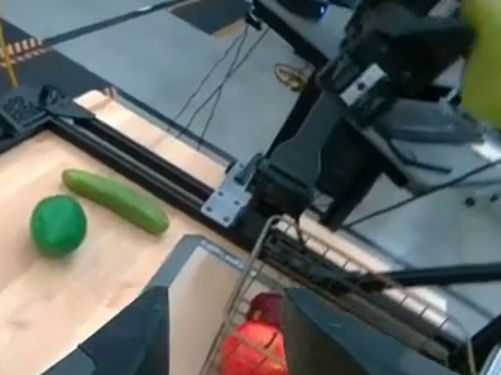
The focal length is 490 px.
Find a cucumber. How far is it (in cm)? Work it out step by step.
Pixel: (101, 189)
Opposite edges: (65, 170), (168, 225)
Apparent size = sqrt((168 - 65)**2 + (225 - 170)**2) = 117 px
Physical size ~ 16.4 cm
Distance = focal length * physical size / apparent size = 490 * 16.4 / 117 = 68.7 cm
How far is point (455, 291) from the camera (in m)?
2.519
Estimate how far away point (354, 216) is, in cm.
269.6
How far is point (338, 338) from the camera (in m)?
0.077
